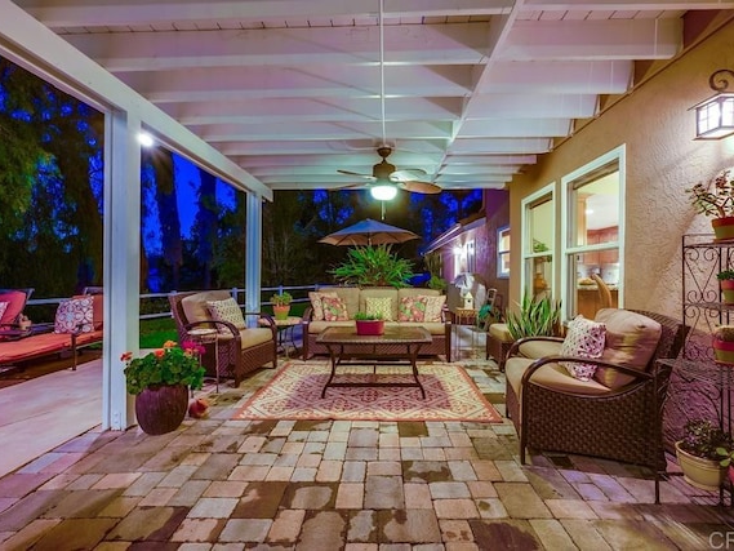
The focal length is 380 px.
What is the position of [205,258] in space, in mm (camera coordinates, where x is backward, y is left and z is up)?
(-18363, 7600, 795)

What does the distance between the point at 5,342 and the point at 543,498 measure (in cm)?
575

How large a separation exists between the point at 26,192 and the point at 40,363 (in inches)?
90.8

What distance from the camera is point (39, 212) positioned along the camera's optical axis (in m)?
6.55

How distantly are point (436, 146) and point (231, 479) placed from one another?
13.7ft

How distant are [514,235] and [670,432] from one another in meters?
3.98

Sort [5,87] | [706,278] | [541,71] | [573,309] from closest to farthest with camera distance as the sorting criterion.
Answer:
[706,278], [541,71], [573,309], [5,87]

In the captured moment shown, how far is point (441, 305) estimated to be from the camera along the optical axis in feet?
18.3

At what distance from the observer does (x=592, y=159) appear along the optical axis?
3.75 meters

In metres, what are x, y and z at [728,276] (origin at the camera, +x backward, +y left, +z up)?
(-1.88, -1.82, -0.01)

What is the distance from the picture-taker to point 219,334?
4.10 m

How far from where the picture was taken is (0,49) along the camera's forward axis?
2.26 m

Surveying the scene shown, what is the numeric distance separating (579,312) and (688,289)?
2263mm

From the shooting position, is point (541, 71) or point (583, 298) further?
point (583, 298)

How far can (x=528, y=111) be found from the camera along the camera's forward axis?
12.1 feet

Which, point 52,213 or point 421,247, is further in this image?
point 421,247

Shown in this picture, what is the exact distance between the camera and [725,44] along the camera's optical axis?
2.21 metres

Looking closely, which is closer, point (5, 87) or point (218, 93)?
point (218, 93)

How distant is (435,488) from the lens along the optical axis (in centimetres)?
214

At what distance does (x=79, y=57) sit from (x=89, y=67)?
8 cm

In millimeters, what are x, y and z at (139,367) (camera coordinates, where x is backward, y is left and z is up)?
(-2851, 1655, -669)

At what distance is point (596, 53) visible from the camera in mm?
2631

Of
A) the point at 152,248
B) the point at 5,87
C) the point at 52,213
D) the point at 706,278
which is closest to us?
the point at 706,278
